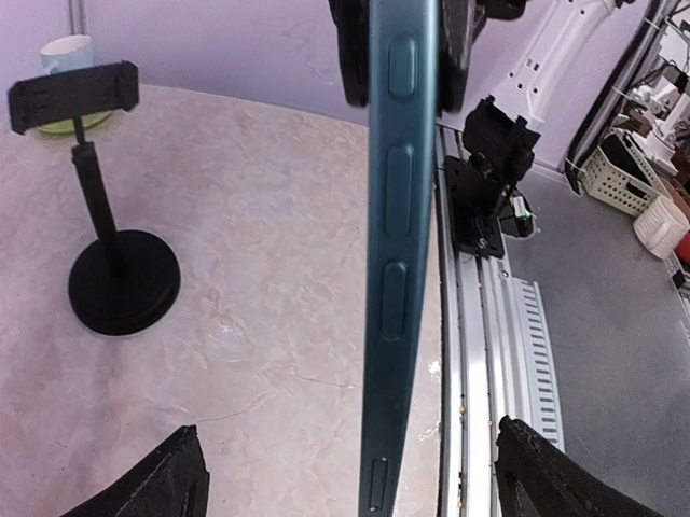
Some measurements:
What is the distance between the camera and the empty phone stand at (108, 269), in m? roughly 0.303m
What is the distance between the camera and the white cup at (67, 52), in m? roughly 0.376m
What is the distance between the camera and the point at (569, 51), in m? roughly 0.308m
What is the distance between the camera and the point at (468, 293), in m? roughly 0.401m
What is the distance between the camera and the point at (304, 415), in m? roughly 0.281m
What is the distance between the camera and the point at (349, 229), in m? roughly 0.425m
